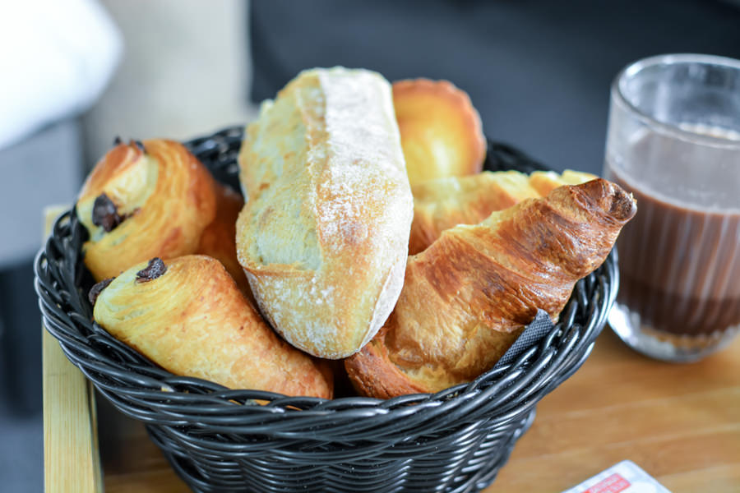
The estimate for the length of the croissant @ x=487, y=287 is 140 mm.
From the lens, the croissant @ x=487, y=287 is about 429 mm away.
